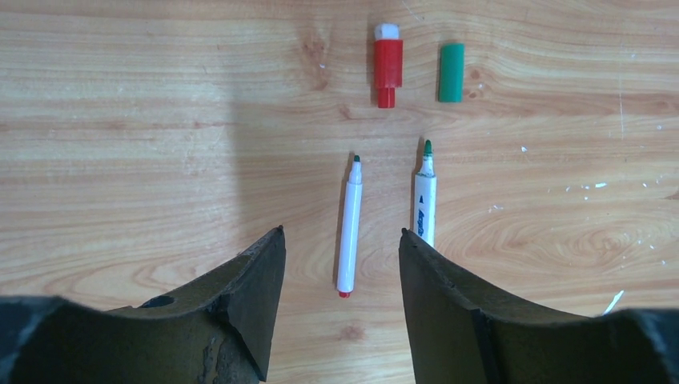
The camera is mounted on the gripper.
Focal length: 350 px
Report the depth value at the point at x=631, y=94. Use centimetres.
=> 22
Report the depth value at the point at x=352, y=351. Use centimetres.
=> 23
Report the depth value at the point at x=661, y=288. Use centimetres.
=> 28
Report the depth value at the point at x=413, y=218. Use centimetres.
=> 21
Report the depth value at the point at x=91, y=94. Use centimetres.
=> 16
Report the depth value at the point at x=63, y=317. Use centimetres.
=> 3
